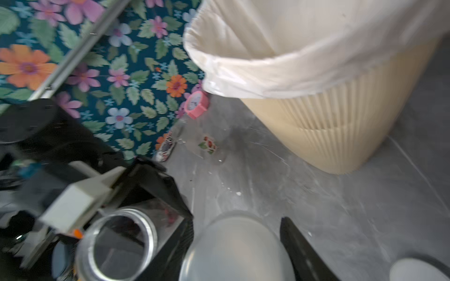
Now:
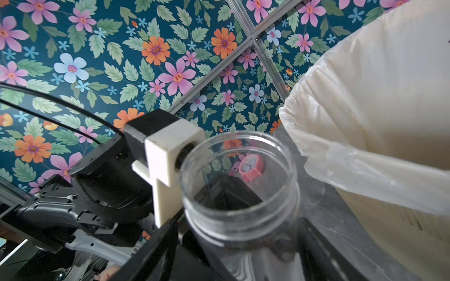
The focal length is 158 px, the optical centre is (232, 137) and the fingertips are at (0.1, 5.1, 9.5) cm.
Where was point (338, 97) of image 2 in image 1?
[247, 16]
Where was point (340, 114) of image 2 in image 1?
[250, 35]
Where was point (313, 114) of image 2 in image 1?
[222, 35]
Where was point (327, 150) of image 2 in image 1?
[206, 63]
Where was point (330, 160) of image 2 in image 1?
[208, 71]
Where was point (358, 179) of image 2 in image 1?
[227, 83]
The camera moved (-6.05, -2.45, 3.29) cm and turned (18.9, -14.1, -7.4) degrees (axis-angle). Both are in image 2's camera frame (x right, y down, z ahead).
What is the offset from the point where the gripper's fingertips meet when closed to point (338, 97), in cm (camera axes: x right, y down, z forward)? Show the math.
Same point in image 1: (247, 16)
Lens distortion: small
Corrected for the turn = (247, 16) rotated by (-18.9, 14.1, 7.4) degrees = (293, 84)
Shift in x = 293 - 338 = -45 px
Pixels from centre = 293 - 232 = 61 px
Depth = (focal length * move right - pixels from centre * move ahead) / shift = (158 * (-6.05) - 61 * 3.29) / (-45) = (-955.9 - 200.69) / (-45) = -1156.59 / (-45) = 25.7 cm
Right of the camera: about 17.2 cm
Down from the camera: about -6.1 cm
From the fingertips = (right, down, depth) - fingertips = (17.2, -6.1, 25.7) - (0.1, 5.1, 9.5) = (17.1, -11.2, 16.2) cm
Between the fingers? no
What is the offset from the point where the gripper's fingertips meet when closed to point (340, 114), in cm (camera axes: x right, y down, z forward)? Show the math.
Same point in image 1: (250, 35)
Lens distortion: small
Corrected for the turn = (250, 35) rotated by (-18.9, 14.1, 7.4) degrees = (295, 99)
Shift in x = 295 - 340 = -45 px
Pixels from centre = 295 - 232 = 63 px
Depth = (focal length * move right - pixels from centre * move ahead) / shift = (158 * (-6.05) - 63 * 3.29) / (-45) = (-955.9 - 207.27) / (-45) = -1163.17 / (-45) = 25.8 cm
Right of the camera: about 17.6 cm
Down from the camera: about -3.4 cm
From the fingertips = (right, down, depth) - fingertips = (17.6, -3.4, 25.8) - (0.1, 5.1, 9.5) = (17.5, -8.5, 16.3) cm
Between the fingers? no
